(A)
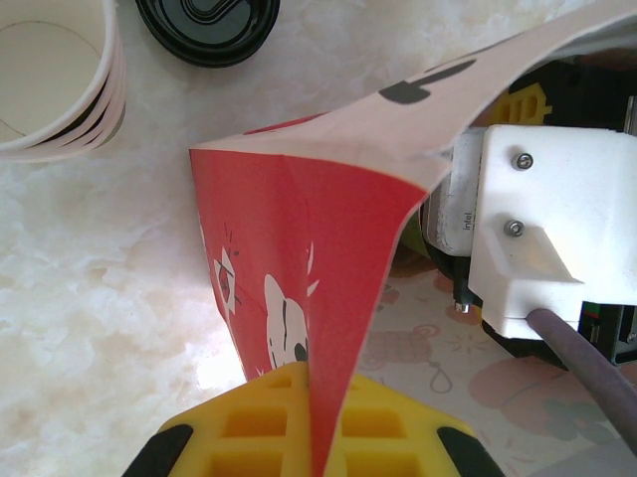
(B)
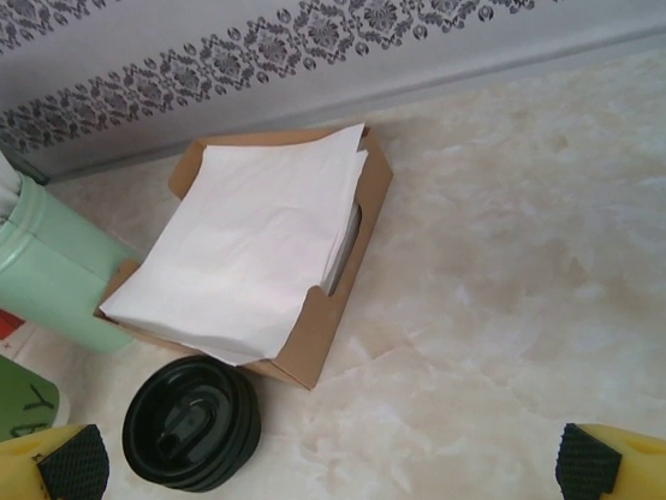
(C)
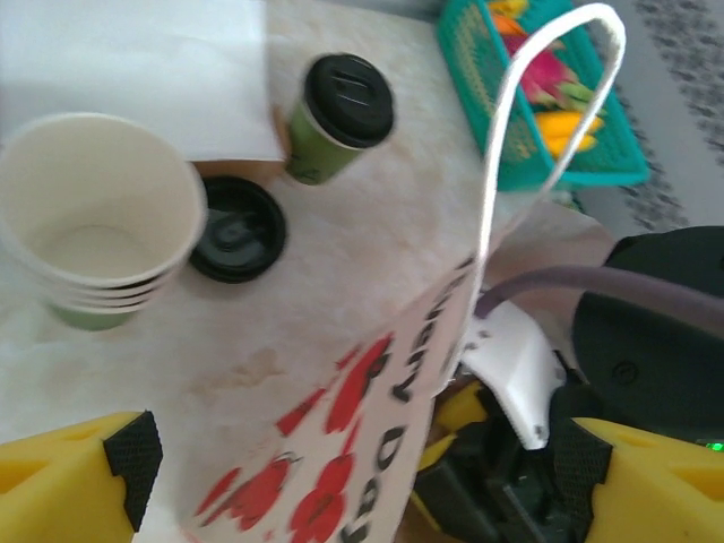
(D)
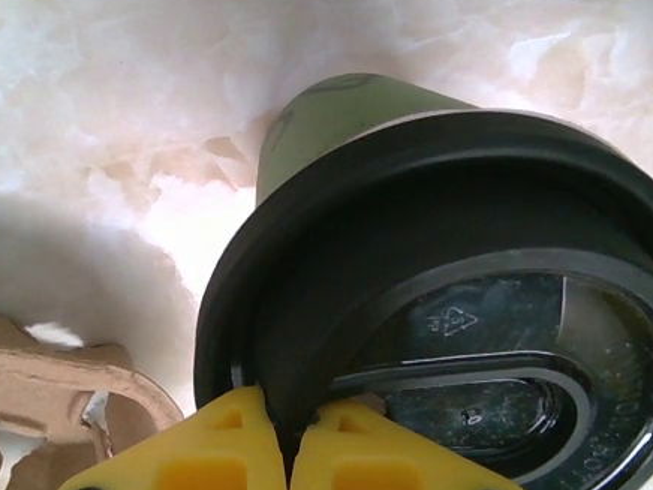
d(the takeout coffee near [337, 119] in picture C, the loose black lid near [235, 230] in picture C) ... 5.0 inches.
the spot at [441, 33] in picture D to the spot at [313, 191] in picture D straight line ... 5.4 inches.
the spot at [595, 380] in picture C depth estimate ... 4.8 inches.
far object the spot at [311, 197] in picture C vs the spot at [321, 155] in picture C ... The spot at [311, 197] in picture C.
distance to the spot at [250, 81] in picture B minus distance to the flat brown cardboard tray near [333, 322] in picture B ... 7.2 inches.
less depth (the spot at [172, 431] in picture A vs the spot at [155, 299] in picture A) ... The spot at [172, 431] in picture A.
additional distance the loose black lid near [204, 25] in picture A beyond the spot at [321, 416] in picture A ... 7.6 inches.
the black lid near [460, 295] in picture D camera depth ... 3.4 inches.
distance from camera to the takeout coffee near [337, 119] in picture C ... 13.9 inches.
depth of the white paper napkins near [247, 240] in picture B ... 15.5 inches.
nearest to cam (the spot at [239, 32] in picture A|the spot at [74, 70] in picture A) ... The spot at [74, 70] in picture A.
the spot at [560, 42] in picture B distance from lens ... 17.0 inches.
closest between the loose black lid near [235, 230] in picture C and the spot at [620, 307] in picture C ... The spot at [620, 307] in picture C.
